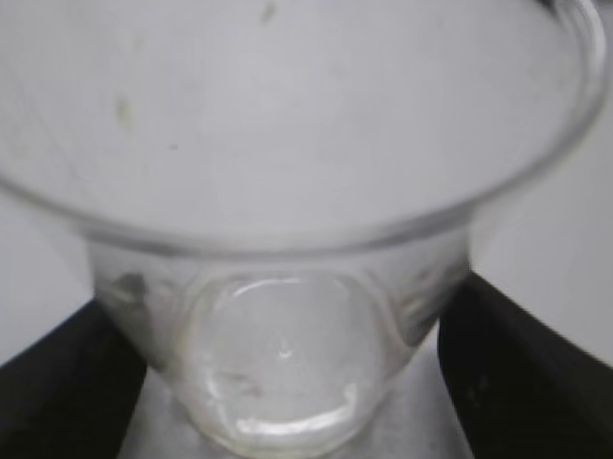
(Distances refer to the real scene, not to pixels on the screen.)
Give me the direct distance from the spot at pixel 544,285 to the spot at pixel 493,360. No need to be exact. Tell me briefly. Estimated: 54 millimetres.
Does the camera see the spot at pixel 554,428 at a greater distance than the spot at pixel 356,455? Nope
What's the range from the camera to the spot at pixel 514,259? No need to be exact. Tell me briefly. I'd say 149 millimetres.
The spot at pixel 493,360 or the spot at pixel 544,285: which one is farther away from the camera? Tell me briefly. The spot at pixel 544,285, I'd say.
